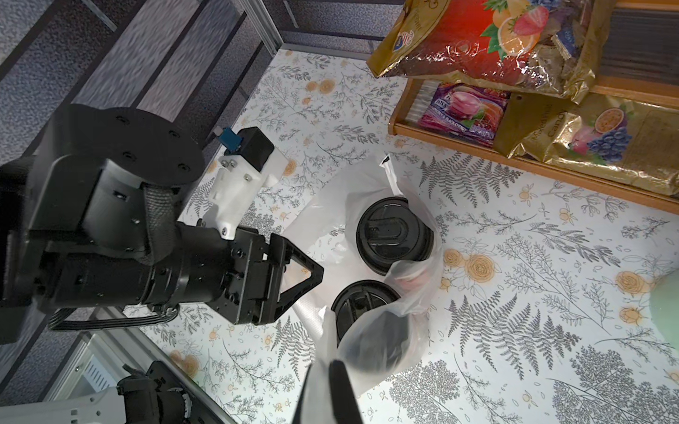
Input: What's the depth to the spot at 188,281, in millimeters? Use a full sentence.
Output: Looking through the camera, the spot at 188,281 is about 225 millimeters away.
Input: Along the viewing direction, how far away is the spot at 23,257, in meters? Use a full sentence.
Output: Measured from the camera, the spot at 23,257 is 0.147 meters away.
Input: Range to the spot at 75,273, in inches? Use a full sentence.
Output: The distance from the camera to the spot at 75,273 is 6.6 inches.
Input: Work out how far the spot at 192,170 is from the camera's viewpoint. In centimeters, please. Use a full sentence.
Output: The z-distance from the camera to the spot at 192,170 is 17.0 centimeters.
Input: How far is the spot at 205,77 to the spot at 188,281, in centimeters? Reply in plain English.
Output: Straight-line distance, the spot at 205,77 to the spot at 188,281: 64.2 centimeters.
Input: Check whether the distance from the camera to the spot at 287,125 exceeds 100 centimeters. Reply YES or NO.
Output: NO
